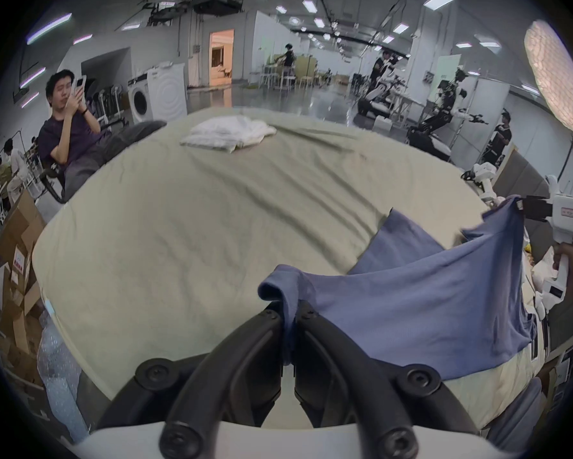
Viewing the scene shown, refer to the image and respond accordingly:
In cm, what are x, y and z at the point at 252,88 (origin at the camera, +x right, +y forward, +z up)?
(-97.9, 404.8, 393.7)

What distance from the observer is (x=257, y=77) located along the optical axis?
4373 mm

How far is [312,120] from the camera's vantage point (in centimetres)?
73.3

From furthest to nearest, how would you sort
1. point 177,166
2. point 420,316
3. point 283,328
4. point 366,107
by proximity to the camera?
point 366,107 → point 177,166 → point 420,316 → point 283,328

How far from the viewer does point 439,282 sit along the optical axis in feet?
0.71

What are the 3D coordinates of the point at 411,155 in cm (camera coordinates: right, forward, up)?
(53.8, 62.4, 31.7)

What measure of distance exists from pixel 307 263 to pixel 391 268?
13.6cm

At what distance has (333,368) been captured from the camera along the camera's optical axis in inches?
2.17

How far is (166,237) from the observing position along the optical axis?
0.847 feet

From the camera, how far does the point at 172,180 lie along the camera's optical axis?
355 millimetres

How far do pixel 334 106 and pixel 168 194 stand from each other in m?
4.06

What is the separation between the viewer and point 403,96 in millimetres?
2391

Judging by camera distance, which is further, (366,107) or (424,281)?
(366,107)

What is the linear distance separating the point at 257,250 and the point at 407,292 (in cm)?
22.7

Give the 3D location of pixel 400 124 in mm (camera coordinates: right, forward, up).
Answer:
(2279, 2788, 2111)

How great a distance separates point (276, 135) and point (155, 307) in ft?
1.84

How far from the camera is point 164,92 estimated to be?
1379 millimetres

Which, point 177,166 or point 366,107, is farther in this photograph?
point 366,107

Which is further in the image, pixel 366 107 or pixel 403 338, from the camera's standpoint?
pixel 366 107

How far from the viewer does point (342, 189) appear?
37.7cm

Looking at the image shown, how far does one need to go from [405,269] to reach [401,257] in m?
0.04

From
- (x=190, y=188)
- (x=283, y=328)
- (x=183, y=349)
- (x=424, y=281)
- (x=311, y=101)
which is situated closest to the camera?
(x=283, y=328)

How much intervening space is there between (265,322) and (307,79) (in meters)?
6.74
